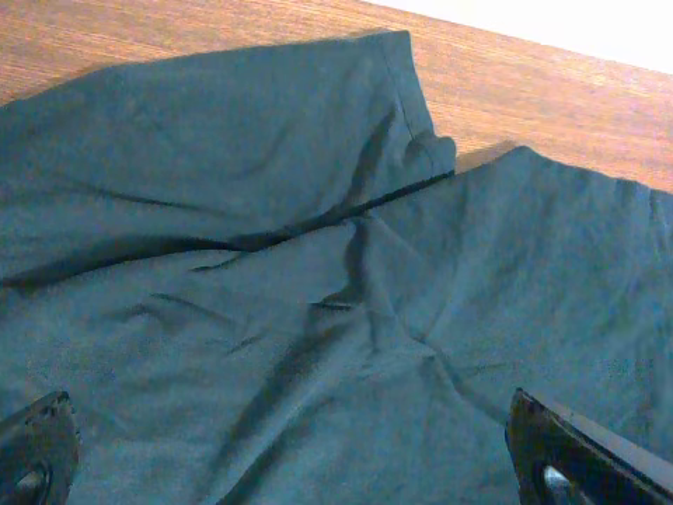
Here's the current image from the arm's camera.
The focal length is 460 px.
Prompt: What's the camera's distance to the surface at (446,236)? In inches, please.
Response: 13.4

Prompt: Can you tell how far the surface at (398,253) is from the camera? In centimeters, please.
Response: 32.2

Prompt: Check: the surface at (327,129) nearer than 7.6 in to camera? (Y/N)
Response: N.

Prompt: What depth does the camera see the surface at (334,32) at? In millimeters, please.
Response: 354

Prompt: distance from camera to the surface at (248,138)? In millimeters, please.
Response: 305

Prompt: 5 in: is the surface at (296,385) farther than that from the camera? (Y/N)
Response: Y.

